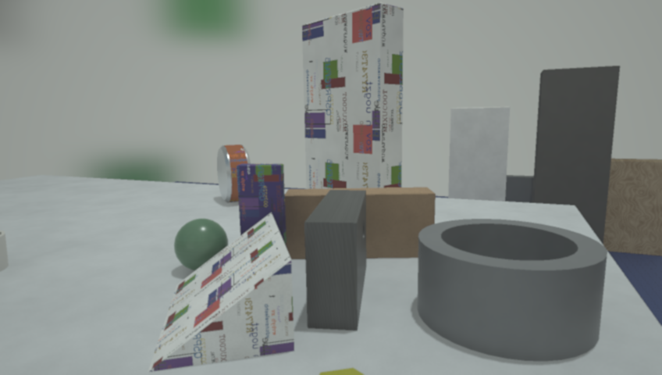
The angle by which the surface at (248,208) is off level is 90°.
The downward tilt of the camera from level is 10°.
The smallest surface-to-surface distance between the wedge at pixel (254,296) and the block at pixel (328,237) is 0.011 metres.
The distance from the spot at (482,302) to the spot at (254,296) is 0.117 metres.
